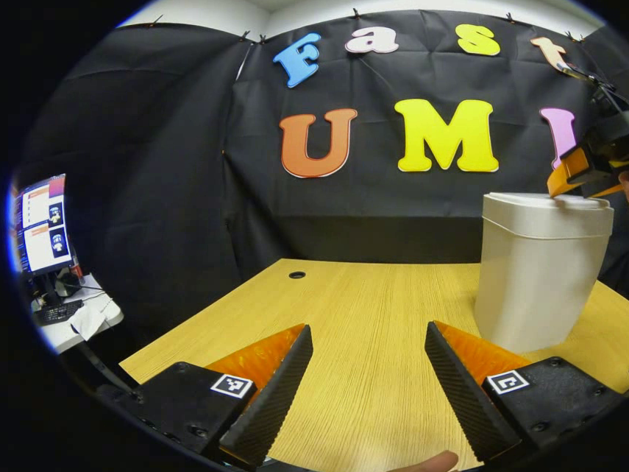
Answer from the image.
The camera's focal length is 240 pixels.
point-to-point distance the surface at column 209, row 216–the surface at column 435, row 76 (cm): 102.5
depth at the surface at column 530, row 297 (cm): 21.1
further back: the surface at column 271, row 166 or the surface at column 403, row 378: surface at column 271, row 166
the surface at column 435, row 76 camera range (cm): 57.9
